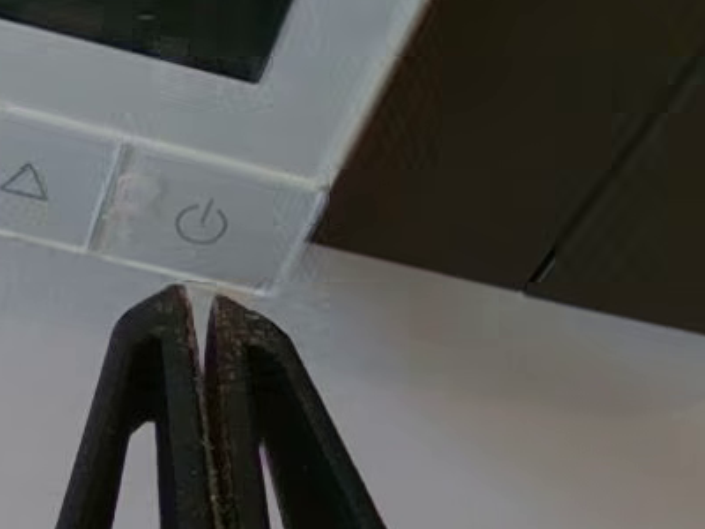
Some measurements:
depth of the surface at x=617, y=452 (inches) ... 7.0
the up-arrow button near x=25, y=184 distance from lens (inches) ... 4.4
the surface at x=663, y=36 or the surface at x=615, y=485 farther away ... surface at x=615, y=485
the white air conditioner control panel near x=369, y=18 depth (from camera) (inches) ... 4.1
the power button near x=201, y=223 distance from lens (inches) ... 4.6
